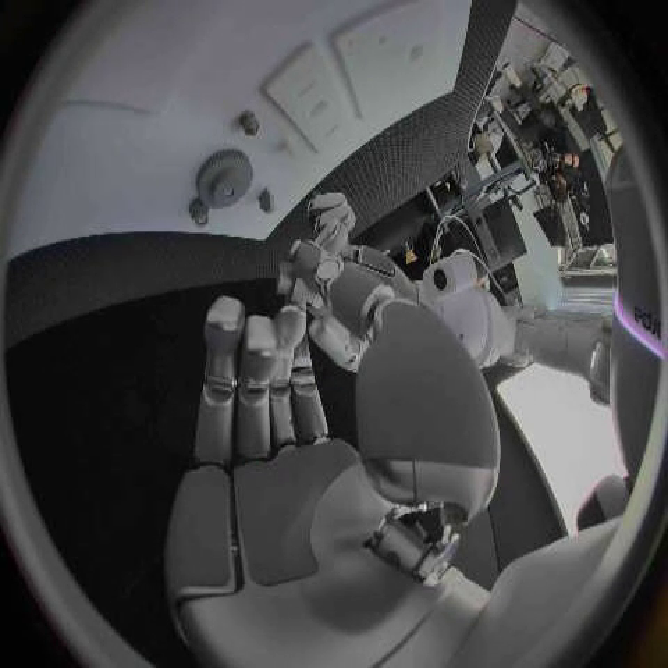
[INFO] distance camera to the round gear: 0.141m.
[INFO] nearer of the surface at (295, 125) and the surface at (295, 176): The surface at (295, 125).
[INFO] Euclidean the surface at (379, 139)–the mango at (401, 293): Not in frame.
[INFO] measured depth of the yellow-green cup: Not in this picture.
